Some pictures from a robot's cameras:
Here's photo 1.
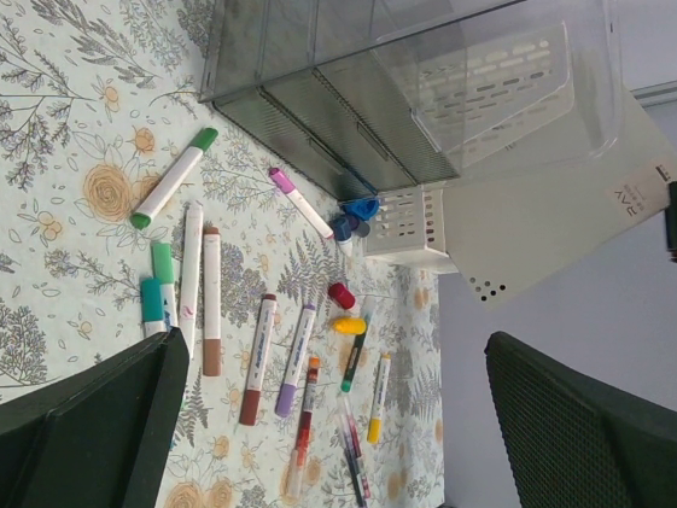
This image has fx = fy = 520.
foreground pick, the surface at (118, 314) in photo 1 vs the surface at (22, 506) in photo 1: the surface at (22, 506) in photo 1
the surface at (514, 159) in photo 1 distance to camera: 54 centimeters
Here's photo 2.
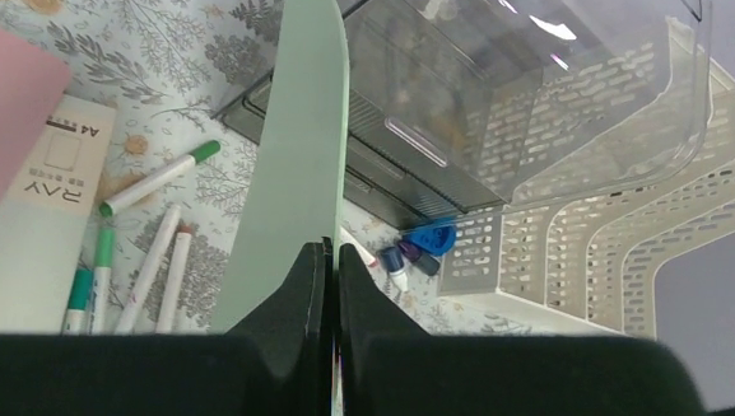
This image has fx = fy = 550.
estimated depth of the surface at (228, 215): 51 centimeters
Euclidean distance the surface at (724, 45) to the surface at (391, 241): 45 centimeters
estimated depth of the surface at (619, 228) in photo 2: 75 centimeters
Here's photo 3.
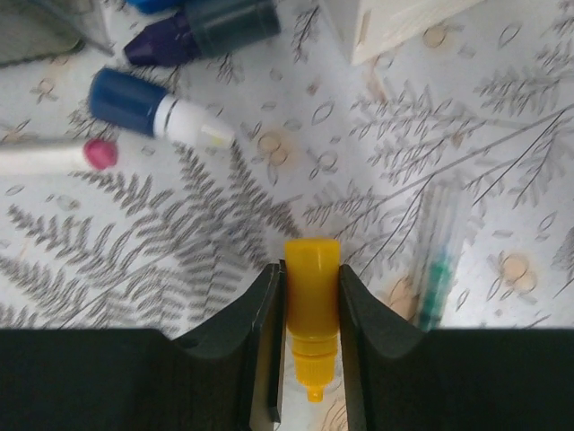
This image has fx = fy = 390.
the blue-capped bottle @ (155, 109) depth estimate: 14 centimeters
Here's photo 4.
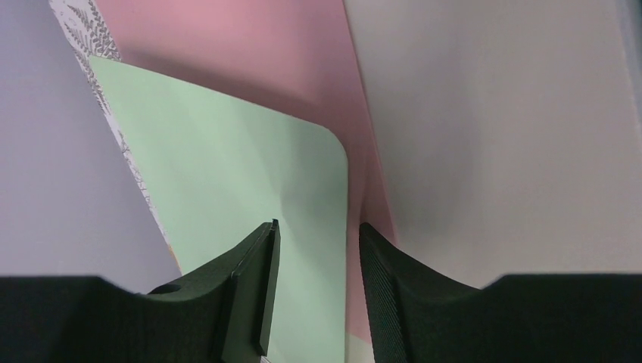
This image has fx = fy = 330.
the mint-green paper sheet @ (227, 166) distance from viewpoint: 19 centimeters
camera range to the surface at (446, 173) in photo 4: 11 centimeters
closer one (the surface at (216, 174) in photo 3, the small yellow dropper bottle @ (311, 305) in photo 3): the small yellow dropper bottle @ (311, 305) in photo 3
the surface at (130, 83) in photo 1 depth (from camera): 39 centimeters
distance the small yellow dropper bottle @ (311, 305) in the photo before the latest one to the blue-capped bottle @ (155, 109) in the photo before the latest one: 9 centimeters
